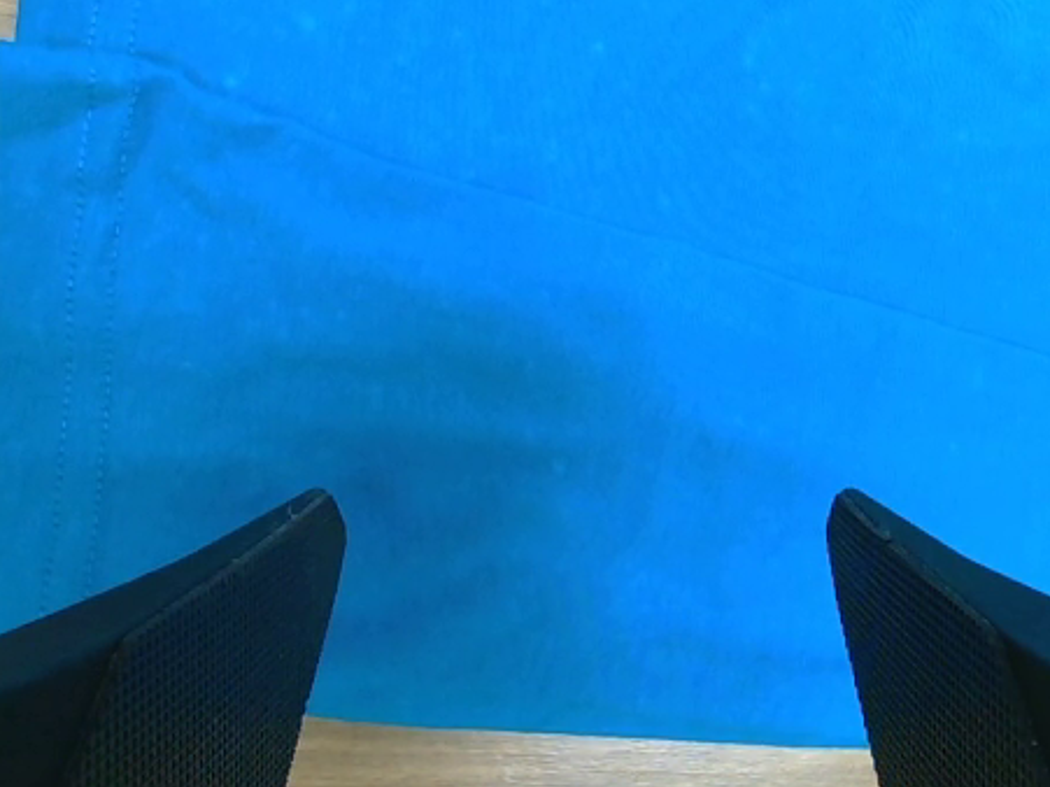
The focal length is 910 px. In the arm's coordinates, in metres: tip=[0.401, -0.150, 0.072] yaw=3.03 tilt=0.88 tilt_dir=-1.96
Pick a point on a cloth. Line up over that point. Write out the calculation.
Cloth: at (583, 201)
Spot straight below the gripper: (514, 474)
Gap right in the image: about 0.016 m
Gap up in the image: about 0.060 m
Image right, in the arm's axes = (cos(yaw), sin(yaw)) = (cos(3.03), sin(3.03)) = (-0.994, 0.111)
Image up, in the arm's axes = (-sin(yaw), cos(yaw)) = (-0.111, -0.994)
Move = gap right * image right + gap up * image up = 0.016 * (-0.994, 0.111) + 0.060 * (-0.111, -0.994) = (-0.023, -0.058) m
Goal = tip + move = (0.401, -0.150) + (-0.023, -0.058) = (0.378, -0.208) m
Distance to move = sqrt((-0.023)^2 + (-0.058)^2) = 0.062 m
Already lined up (within 0.02 m)? 0.062 >= 0.02, so no
